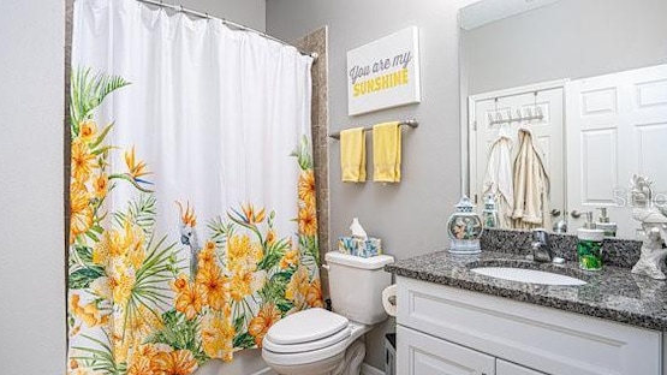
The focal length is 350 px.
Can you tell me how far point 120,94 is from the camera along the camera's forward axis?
5.31 feet

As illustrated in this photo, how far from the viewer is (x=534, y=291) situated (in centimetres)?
95

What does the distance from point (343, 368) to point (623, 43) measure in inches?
73.4

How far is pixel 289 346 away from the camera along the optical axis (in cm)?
149

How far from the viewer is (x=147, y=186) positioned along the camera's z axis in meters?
1.68

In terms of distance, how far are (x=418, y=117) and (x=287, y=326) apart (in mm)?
1226

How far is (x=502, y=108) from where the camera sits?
1.53 meters

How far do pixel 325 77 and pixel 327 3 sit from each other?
48 cm

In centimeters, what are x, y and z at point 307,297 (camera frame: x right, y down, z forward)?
(-17, 70, 221)

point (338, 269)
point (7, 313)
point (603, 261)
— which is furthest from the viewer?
point (338, 269)

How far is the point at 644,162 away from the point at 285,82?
1816mm

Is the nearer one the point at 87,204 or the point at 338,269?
the point at 87,204

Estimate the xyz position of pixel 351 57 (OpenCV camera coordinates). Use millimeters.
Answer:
(110, -779, 2109)

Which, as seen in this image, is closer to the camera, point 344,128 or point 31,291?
point 31,291

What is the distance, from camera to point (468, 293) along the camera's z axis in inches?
43.0

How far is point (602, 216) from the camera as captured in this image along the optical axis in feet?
4.13

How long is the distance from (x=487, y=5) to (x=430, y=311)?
4.34 ft

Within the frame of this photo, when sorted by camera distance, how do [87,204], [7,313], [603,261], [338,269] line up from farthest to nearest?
[338,269] > [87,204] > [603,261] > [7,313]

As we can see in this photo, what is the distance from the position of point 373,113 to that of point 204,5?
1.50 meters

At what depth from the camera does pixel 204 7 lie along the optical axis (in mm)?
2510

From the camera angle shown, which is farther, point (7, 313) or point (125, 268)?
point (125, 268)

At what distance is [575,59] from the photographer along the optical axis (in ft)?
4.35

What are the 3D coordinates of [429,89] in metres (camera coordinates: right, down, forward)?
(0.49, -0.49, 1.76)
